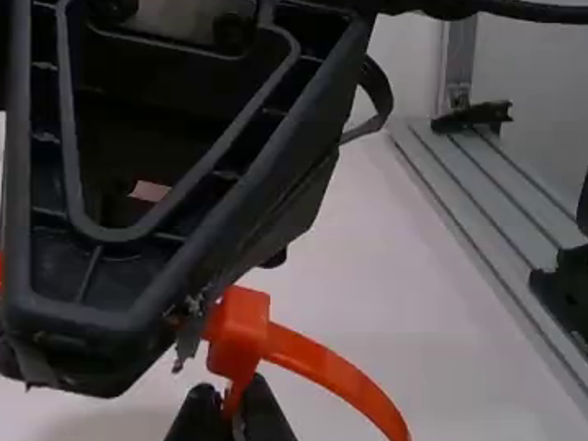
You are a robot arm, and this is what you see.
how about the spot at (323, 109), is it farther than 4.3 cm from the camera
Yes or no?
Yes.

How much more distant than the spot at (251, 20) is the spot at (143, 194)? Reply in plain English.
by 2.0 cm

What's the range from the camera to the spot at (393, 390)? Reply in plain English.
I'd estimate 51.1 cm.

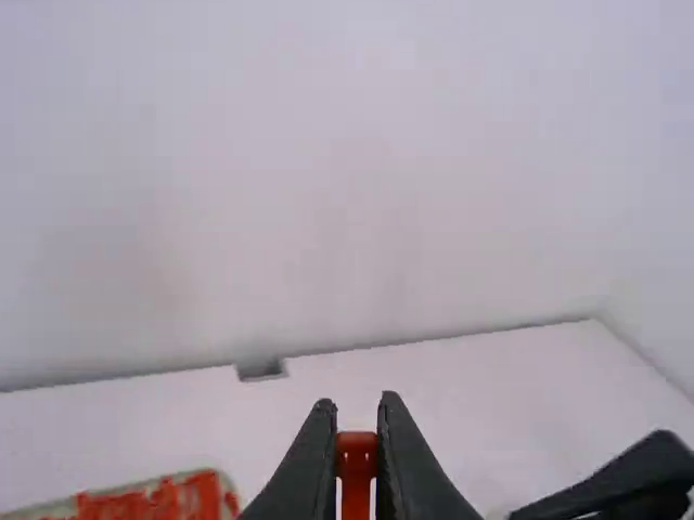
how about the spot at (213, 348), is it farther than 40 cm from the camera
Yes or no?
Yes.

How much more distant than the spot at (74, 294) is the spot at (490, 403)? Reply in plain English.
by 22.2 cm

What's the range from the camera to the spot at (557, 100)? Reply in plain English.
I'd estimate 53.7 cm.

